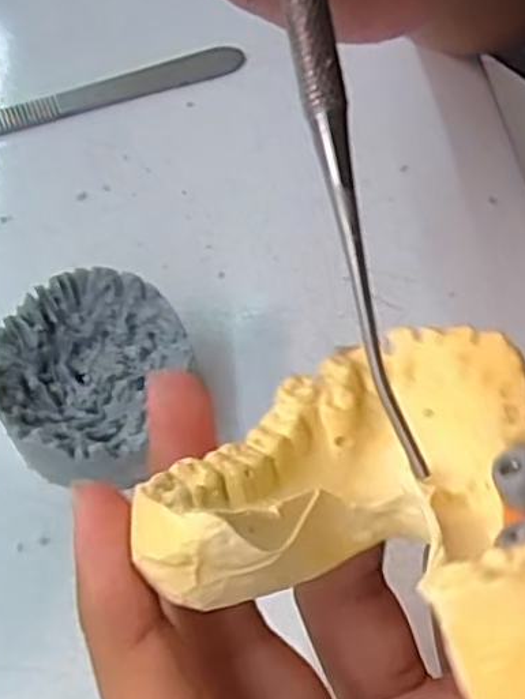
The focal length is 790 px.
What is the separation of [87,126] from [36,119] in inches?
0.71

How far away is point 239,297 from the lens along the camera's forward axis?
23.6cm

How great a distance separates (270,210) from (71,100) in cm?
8.4

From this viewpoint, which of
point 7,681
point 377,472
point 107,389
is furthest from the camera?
point 107,389

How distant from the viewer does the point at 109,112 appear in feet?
0.89

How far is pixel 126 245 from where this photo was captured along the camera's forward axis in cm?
24.5

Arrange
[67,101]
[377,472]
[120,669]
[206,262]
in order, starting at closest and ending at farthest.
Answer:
[120,669] < [377,472] < [206,262] < [67,101]

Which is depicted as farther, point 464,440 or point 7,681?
point 7,681

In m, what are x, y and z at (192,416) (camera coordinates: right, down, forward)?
(-0.012, 0.011, 0.134)

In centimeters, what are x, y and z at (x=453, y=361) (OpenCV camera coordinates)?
(3.1, 0.2, 13.1)

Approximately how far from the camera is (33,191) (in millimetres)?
254

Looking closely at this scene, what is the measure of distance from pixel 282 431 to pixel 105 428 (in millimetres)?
88

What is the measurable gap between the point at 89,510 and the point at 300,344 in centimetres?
11.9

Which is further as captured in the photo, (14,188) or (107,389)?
(14,188)

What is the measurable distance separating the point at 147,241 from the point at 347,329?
0.07 metres

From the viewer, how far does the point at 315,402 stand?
0.13m

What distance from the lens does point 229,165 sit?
261 mm

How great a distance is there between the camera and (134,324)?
0.21 m

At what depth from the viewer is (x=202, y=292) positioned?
0.24 meters

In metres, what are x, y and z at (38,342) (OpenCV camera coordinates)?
(-0.059, -0.002, 0.205)

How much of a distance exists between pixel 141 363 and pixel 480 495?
0.12m

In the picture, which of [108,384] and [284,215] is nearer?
[108,384]

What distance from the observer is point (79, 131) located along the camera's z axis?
26.8 centimetres
